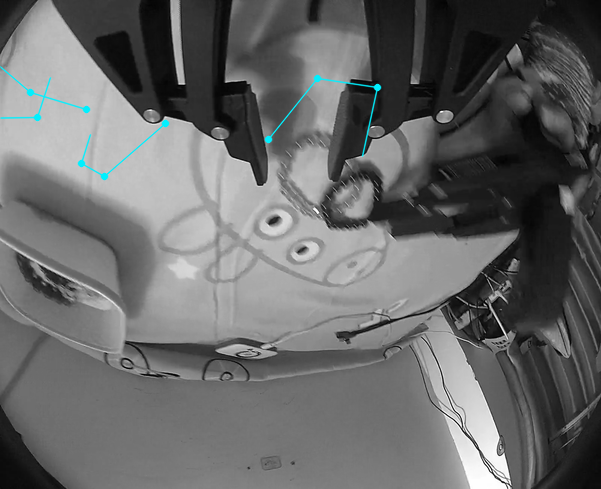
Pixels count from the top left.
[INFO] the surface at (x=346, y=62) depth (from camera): 10.4 cm
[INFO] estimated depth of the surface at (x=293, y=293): 24.4 cm
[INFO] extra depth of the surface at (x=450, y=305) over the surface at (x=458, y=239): 31.9 cm
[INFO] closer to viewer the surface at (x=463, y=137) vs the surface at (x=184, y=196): the surface at (x=184, y=196)
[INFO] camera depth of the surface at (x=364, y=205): 18.4 cm
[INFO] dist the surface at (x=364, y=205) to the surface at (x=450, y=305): 63.8 cm
